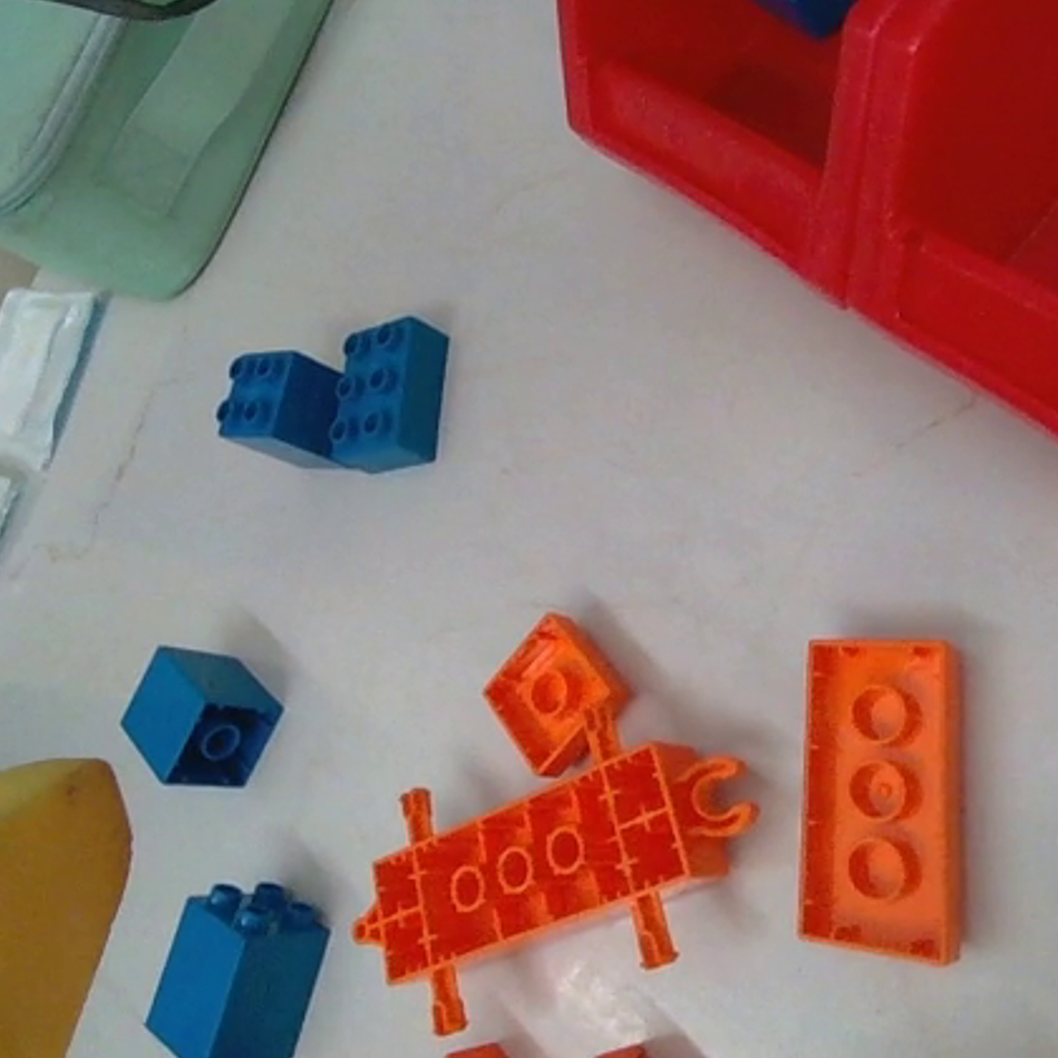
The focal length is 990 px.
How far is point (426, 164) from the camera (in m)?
0.394
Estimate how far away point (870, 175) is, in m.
0.208
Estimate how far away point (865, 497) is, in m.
0.245
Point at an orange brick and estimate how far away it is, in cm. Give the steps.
Position in the image: (877, 887)
Endpoints: (879, 951), (888, 644)
Size in pixels = √((888 − 879)² + (951 − 644)²) = 307 px
Actual size ≈ 6.4 cm
Distance = focal length × actual size / size in pixels = 990 × 6.4 / 307 = 20.6 cm
